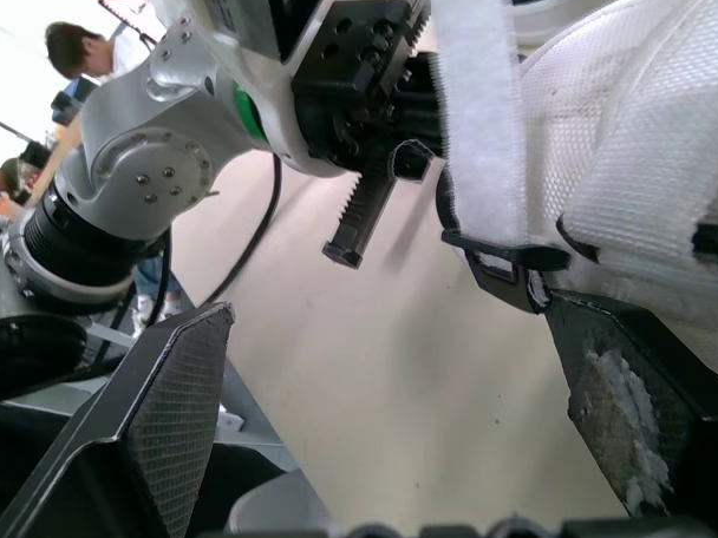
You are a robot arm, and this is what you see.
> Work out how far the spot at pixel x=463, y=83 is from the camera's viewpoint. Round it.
8 centimetres.
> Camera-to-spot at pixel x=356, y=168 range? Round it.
17 centimetres.
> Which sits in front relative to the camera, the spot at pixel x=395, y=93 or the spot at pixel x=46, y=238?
The spot at pixel x=395, y=93.
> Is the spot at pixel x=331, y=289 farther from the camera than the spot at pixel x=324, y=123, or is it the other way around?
The spot at pixel x=331, y=289.
